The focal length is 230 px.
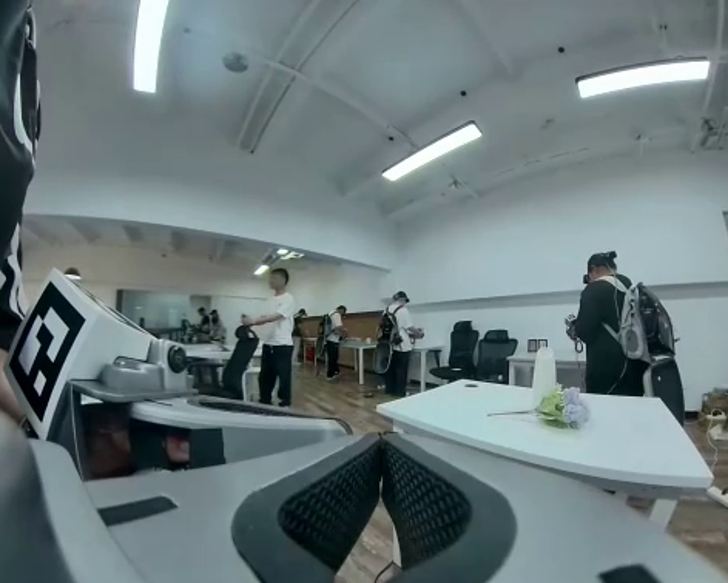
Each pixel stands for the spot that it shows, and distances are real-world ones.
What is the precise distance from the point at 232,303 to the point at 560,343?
22.371ft

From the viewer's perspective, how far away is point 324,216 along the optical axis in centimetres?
356.9

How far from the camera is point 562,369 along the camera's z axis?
2.21 meters

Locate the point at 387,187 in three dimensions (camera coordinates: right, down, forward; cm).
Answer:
(37.6, -174.1, 373.3)

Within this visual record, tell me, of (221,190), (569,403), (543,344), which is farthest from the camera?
(221,190)

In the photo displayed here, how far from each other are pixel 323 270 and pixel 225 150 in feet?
13.87

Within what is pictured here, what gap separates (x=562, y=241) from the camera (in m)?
2.32

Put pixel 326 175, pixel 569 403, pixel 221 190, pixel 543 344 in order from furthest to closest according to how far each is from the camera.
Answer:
pixel 326 175, pixel 221 190, pixel 543 344, pixel 569 403

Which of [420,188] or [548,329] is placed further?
[420,188]

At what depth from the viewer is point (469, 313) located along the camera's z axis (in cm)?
332.3

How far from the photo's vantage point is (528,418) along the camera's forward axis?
0.54 meters

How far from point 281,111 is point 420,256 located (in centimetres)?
298.0

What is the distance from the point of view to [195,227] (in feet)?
8.08

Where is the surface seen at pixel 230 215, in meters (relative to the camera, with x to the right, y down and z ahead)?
(-1.687, -0.986, 2.729)

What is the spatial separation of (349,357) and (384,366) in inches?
85.22

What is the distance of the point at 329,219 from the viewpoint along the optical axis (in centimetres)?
361.3

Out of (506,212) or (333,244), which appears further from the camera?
(333,244)

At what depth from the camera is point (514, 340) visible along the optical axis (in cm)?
248.5

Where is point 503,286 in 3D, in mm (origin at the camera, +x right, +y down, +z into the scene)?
(1929, -107, 2902)

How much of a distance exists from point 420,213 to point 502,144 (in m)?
1.89

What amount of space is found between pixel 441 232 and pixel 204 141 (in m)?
3.72

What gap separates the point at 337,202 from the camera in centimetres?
372.4

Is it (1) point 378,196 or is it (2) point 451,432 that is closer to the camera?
(2) point 451,432
